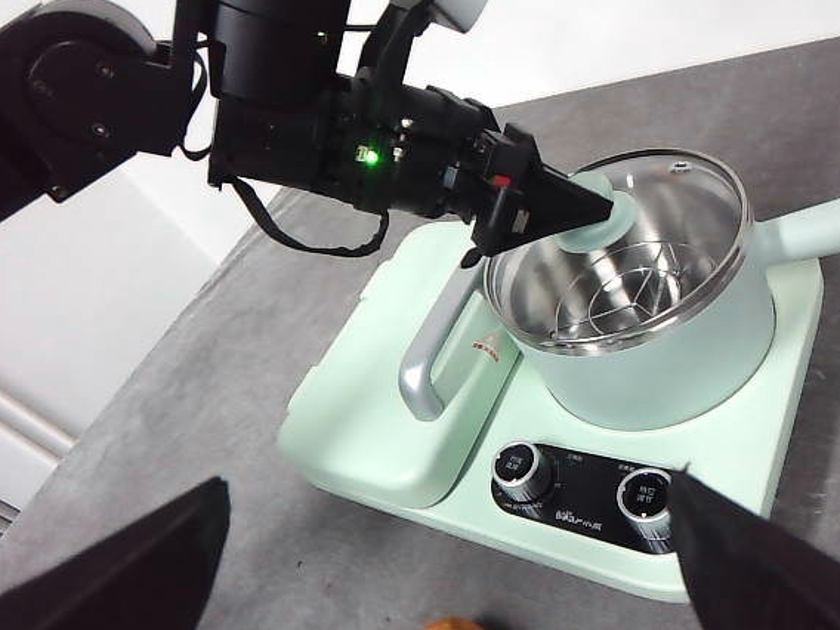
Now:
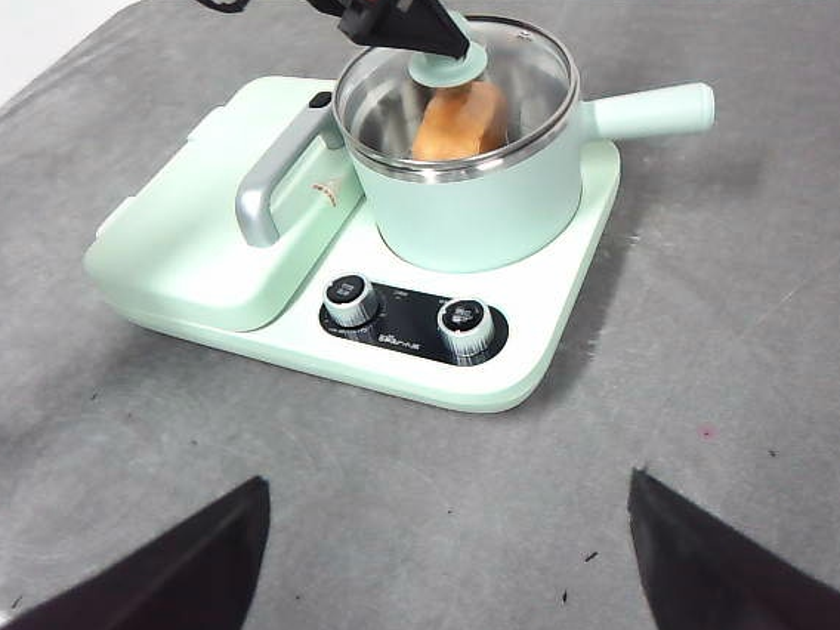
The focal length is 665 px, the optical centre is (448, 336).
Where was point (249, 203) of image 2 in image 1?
[410, 379]
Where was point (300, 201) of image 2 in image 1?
[462, 363]
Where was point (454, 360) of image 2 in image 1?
[643, 544]
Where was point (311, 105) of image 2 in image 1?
[462, 264]
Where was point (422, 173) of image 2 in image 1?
[582, 348]
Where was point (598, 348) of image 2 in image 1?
[826, 503]
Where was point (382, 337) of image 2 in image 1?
[559, 515]
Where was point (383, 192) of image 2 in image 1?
[542, 362]
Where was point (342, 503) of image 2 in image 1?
out of view
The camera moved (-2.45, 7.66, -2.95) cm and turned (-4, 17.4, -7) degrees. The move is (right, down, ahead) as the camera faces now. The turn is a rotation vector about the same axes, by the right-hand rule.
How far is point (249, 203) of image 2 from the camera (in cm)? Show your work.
Match in image 1: (410, 379)
Lens distortion: small
Without the rotation = (410, 379) rotated by (4, -17.4, 7) degrees = (195, 315)
Shift in y = 315 - 203 = 112 px
Pixels from centre = 315 - 336 = -21 px
Depth = (focal length * move down - pixels from centre * move ahead) / shift = (665 * 7.66 - (-21) * (-2.95)) / 112 = (5093.9 - 61.95) / 112 = 5031.95 / 112 = 44.9 cm
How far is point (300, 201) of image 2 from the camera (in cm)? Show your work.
Match in image 1: (462, 363)
Lens distortion: small
Without the rotation = (462, 363) rotated by (4, -17.4, 7) degrees = (255, 305)
Shift in y = 305 - 201 = 104 px
Pixels from centre = 305 - 336 = -31 px
Depth = (focal length * move down - pixels from centre * move ahead) / shift = (665 * 7.66 - (-31) * (-2.95)) / 104 = (5093.9 - 91.45) / 104 = 5002.45 / 104 = 48.1 cm
